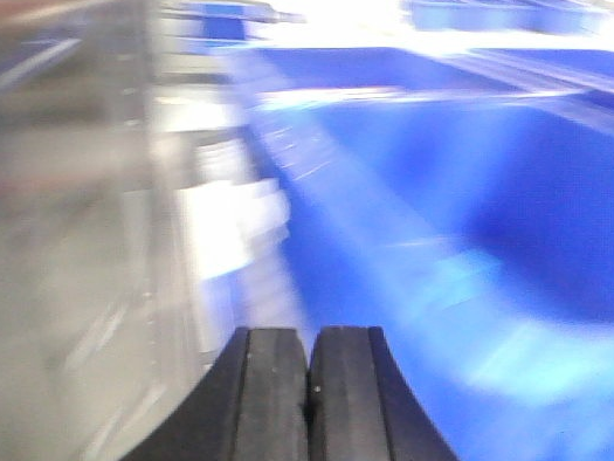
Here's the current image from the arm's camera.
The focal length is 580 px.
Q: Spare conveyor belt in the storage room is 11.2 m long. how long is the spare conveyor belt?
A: The spare conveyor belt is 11.2 m long.
Q: Please compute the straight-line distance between the blue bin at pixel 545,215 and pixel 412,336. [meters] Leave out the unit.
A: 0.415
Q: I'm wondering how far pixel 374,335 is from pixel 376,181. [meters] Leave out the unit.
A: 0.488
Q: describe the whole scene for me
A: A blurry view with large, open blue bins or tubs lined up along the right side. The left side is mostly greyish-beige, with some pale and white shapes in the middle. A dark two-part gripper sticks up from the bottom edge.
Q: In this photo, does the blue bin at pixel 545,215 lie less than 0.3 m from the point the shot was taken from? Reply YES or NO.
A: NO
Q: How far does pixel 510,337 lie from the point of view of this shot (meters)? Leave out the unit.
A: 0.220
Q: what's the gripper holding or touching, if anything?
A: Nothing that I can see.
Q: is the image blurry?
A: Yes, quite blurry.
